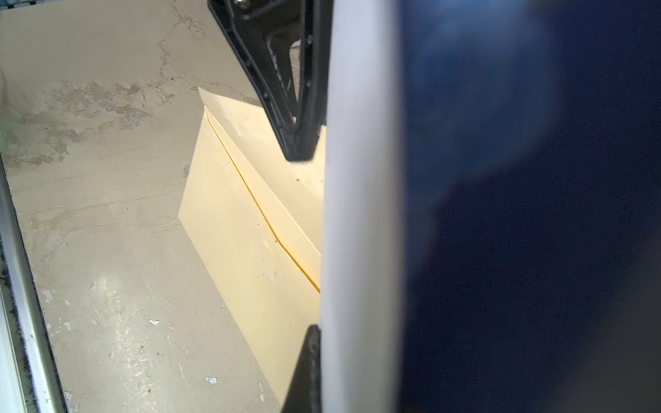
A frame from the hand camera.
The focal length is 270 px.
Work out how far the surface at (129, 219) is from the camera's viewpoint. I need it in centimetres. Answer in JSON.
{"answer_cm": 31.0}
Depth to the surface at (79, 101), please. I need it in centimetres. Answer in JSON.
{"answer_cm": 35.3}
Judging from the image, how far is the surface at (129, 219) from the surface at (94, 56) (centimetres)? Answer in JSON.
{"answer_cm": 26.9}
Tell me: the surface at (310, 385) or the surface at (94, 56), which is nearer the camera? Answer in JSON.
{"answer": "surface at (310, 385)"}
What's the camera-distance offset of the surface at (167, 164) beyond the surface at (157, 362) (centimetres)? Answer in JSON.
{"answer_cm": 7.6}
What's the depth to the surface at (12, 144) (centimetres)? Answer in JSON.
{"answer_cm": 31.4}
